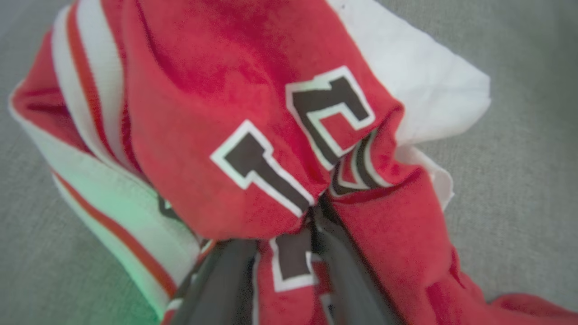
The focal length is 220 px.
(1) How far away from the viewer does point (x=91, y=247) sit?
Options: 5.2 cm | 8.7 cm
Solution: 8.7 cm
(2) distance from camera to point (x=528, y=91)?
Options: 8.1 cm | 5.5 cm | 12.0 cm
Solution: 12.0 cm
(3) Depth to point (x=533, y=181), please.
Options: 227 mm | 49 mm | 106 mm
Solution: 106 mm
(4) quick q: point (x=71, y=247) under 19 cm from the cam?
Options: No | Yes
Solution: Yes
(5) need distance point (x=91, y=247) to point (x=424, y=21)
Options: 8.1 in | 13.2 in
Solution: 8.1 in
